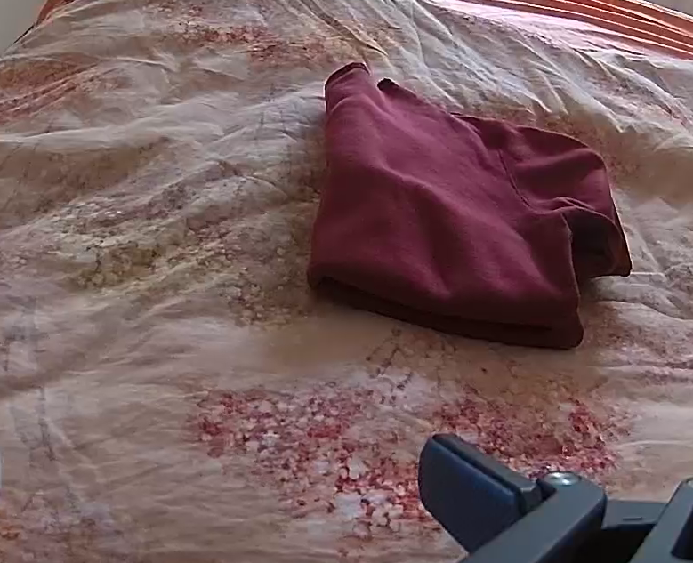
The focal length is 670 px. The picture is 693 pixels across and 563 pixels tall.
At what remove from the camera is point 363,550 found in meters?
0.300

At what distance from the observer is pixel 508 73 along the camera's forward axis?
0.749 meters

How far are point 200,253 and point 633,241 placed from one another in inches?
16.11

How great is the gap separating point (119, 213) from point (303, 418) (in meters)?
0.228

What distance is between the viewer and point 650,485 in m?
0.356

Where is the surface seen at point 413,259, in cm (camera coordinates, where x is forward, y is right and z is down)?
(43.8, 4.5, -1.5)

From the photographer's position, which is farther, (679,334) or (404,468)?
(679,334)

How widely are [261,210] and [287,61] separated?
255mm

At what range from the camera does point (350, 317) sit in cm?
42.8

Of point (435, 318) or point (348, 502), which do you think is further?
point (435, 318)

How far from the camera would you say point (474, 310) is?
433 mm

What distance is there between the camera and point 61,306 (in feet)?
1.303

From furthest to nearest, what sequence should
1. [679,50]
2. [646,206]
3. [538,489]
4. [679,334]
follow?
[679,50]
[646,206]
[679,334]
[538,489]

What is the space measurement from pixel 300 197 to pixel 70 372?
231mm

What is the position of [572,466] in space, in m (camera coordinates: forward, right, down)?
(0.360, 0.135, 0.105)

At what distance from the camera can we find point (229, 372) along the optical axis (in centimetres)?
37.1

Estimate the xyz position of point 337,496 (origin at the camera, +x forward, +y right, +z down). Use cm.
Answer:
(31.8, -0.2, 10.7)

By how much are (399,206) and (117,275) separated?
0.656ft

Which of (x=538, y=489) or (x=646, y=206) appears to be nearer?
(x=538, y=489)

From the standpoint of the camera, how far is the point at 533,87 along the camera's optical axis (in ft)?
2.408

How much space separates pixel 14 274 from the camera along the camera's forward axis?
406 millimetres

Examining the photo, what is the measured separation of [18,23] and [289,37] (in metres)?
1.970

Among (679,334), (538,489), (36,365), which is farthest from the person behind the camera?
(679,334)
